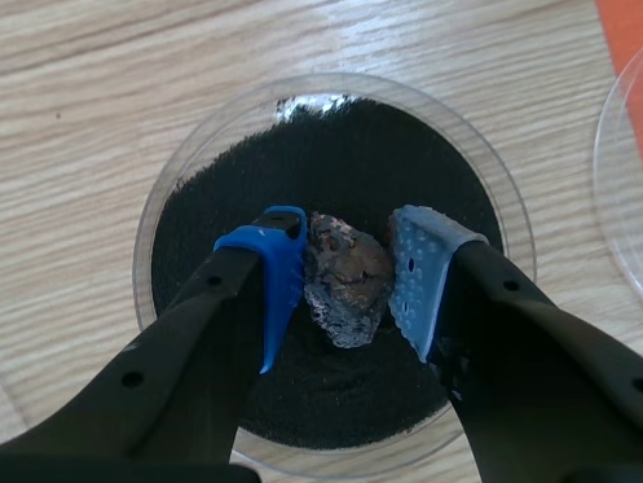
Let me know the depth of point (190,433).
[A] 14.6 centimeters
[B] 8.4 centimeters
[B]
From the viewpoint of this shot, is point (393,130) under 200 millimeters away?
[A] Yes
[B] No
[A]
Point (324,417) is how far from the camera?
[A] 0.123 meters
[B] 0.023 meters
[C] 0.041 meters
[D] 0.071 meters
[A]
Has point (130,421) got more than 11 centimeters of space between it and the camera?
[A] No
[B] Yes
[A]
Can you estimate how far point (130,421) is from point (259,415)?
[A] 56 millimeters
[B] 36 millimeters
[A]
